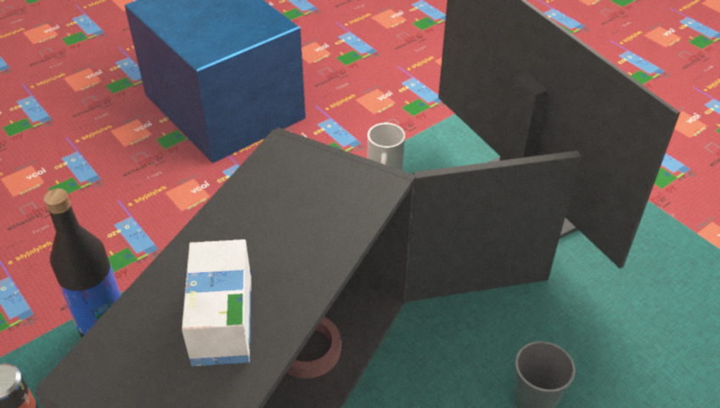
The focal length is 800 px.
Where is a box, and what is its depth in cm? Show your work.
Location: (217, 303)
Opposite edges: (215, 364), (217, 242)
Apparent size = √((217 - 215)² + (364 - 242)²) = 122 px
Physical size ≈ 13.9 cm
Distance from the camera = focal length · physical size / apparent size = 800 · 13.9 / 122 = 91.1 cm
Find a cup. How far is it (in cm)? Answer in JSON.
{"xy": [542, 373], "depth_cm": 117.5}
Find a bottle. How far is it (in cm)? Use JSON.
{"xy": [80, 264], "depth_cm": 110.4}
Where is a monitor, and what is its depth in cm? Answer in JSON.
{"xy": [557, 110], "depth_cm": 125.2}
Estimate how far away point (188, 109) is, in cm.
251.4
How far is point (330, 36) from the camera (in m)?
3.084
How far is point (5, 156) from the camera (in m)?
2.593
